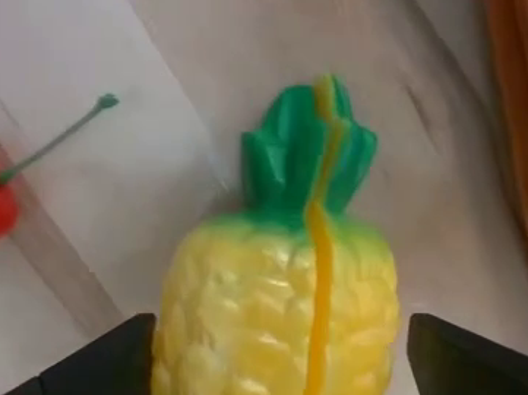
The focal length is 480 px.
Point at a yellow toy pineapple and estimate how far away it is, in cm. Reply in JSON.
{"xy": [277, 328], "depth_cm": 8.1}
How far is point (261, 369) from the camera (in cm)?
8.1
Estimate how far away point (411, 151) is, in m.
0.114
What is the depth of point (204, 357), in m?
0.083
